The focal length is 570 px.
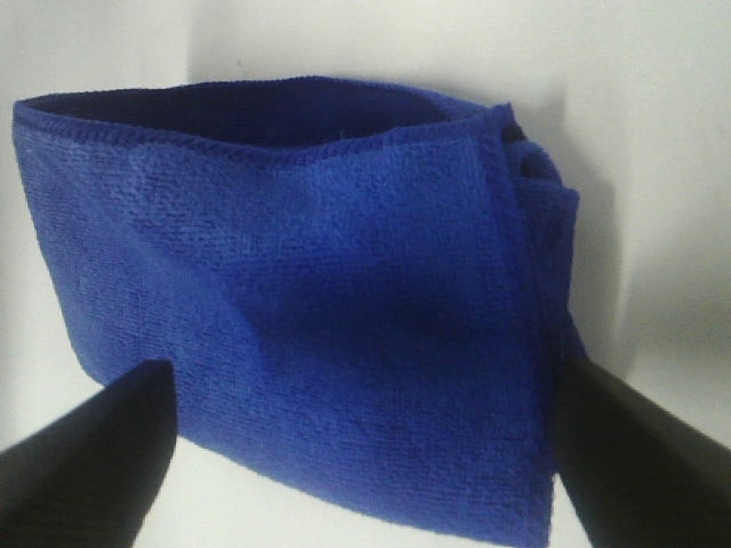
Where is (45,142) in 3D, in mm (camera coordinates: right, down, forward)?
(-78, -27, 140)

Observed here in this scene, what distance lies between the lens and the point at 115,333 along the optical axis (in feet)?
0.507

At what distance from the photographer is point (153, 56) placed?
0.218 meters

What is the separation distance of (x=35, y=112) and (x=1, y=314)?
0.701 feet

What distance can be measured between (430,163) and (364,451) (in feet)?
0.205

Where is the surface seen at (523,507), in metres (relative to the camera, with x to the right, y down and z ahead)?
(0.031, 0.050, 0.113)

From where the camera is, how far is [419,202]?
0.387 ft

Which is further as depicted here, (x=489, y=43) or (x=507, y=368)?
(x=489, y=43)

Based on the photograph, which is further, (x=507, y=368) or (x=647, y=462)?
(x=507, y=368)

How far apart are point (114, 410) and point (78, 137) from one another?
72 millimetres

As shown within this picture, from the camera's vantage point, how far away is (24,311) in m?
0.296

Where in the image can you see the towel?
[298,297]

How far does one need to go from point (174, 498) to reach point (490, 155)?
0.709ft

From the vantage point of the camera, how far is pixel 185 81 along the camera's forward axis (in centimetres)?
21.1

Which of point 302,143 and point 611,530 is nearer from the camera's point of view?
point 611,530

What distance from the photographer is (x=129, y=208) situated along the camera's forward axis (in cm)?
13.2

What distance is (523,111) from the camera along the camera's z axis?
0.149 meters

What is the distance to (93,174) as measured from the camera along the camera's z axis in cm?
13.5
